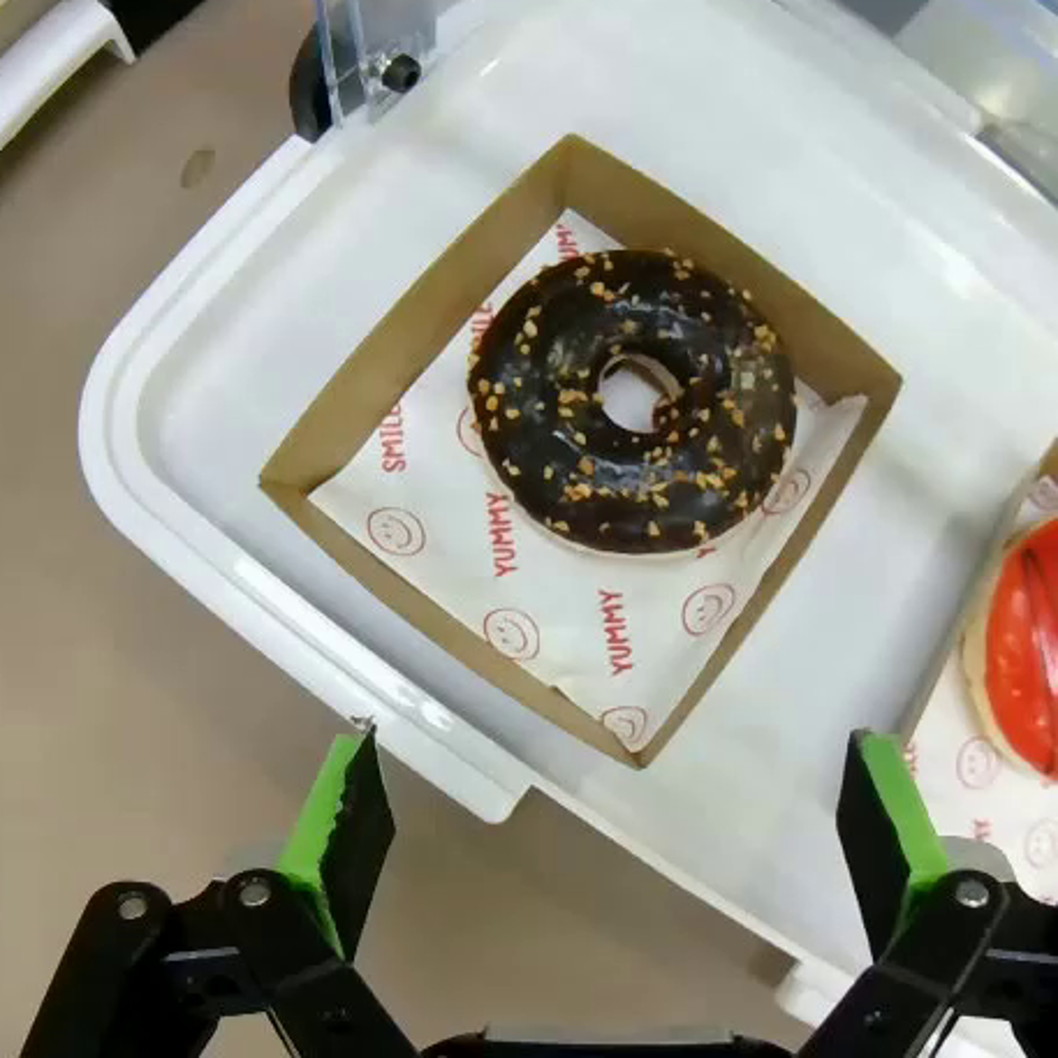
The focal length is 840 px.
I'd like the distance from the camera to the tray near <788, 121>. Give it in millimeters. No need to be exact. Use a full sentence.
The tray near <788, 121> lies at roughly 285 millimetres from the camera.
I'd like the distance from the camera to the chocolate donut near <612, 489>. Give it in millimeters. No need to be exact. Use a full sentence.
The chocolate donut near <612, 489> lies at roughly 216 millimetres from the camera.
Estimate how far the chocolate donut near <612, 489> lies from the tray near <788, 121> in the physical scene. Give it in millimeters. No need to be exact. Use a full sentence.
Between the tray near <788, 121> and the chocolate donut near <612, 489>, the distance is 172 millimetres.
